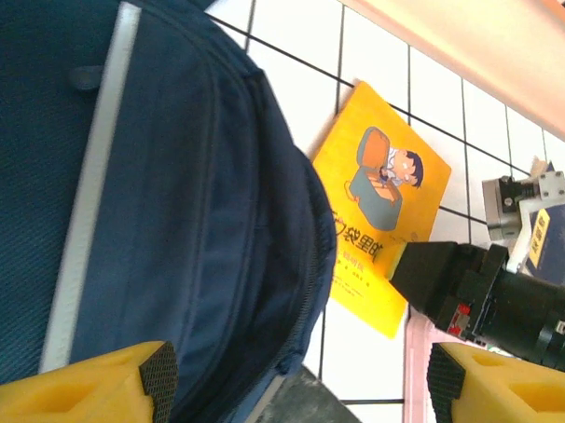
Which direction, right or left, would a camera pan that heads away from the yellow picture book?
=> Left
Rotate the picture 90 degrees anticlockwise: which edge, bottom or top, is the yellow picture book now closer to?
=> Top
